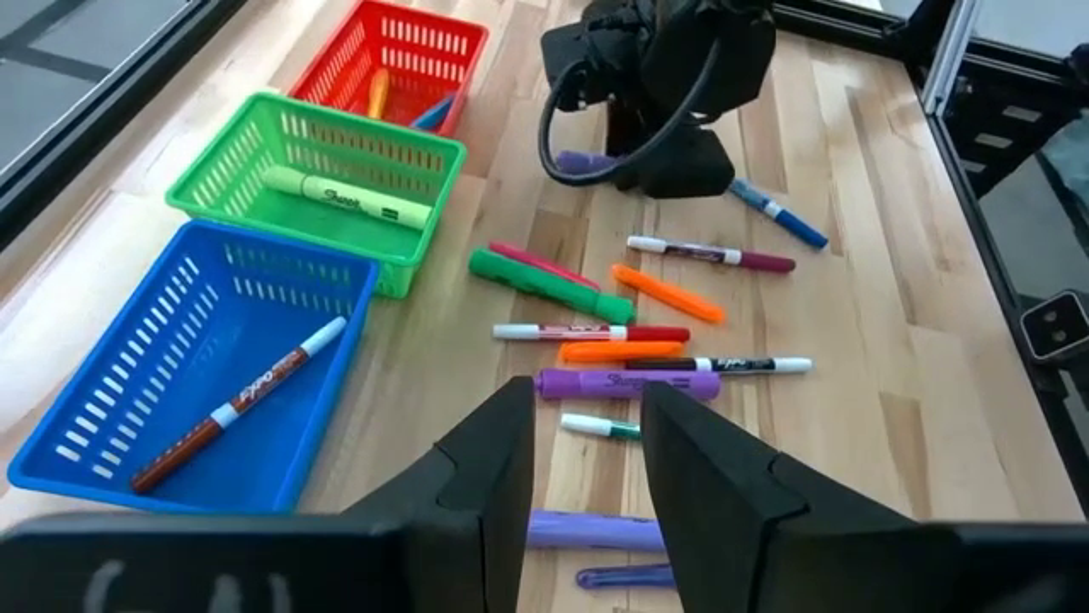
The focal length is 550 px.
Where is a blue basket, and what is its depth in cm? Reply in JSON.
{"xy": [240, 292], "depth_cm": 34.5}
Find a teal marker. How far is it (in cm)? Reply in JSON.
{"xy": [587, 424], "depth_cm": 33.9}
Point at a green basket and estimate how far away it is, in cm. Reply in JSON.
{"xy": [395, 160], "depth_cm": 39.8}
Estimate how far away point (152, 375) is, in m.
0.296
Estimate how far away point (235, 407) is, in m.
0.304
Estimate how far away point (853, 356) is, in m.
0.412
